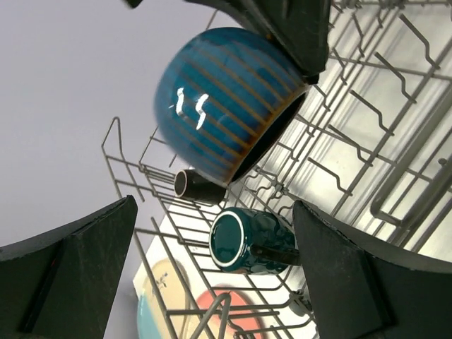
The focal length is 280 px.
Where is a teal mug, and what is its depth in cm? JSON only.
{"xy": [247, 239], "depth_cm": 32.5}
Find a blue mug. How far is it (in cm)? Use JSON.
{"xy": [219, 99], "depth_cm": 12.8}
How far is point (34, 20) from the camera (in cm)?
46.4
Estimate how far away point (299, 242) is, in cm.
13.9
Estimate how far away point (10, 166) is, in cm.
52.9
